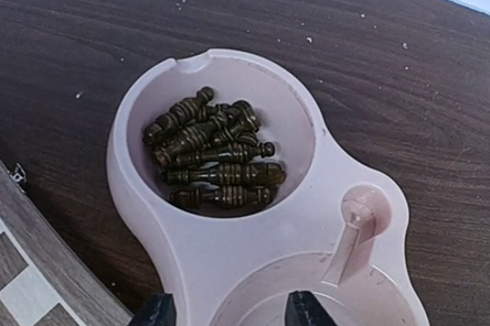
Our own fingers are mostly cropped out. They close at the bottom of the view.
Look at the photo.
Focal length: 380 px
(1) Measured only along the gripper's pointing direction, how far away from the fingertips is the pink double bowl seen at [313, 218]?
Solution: Around 99 millimetres
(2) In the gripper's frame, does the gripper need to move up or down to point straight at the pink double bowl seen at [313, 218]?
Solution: Down
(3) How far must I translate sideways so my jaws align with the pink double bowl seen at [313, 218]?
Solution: Right 48 millimetres
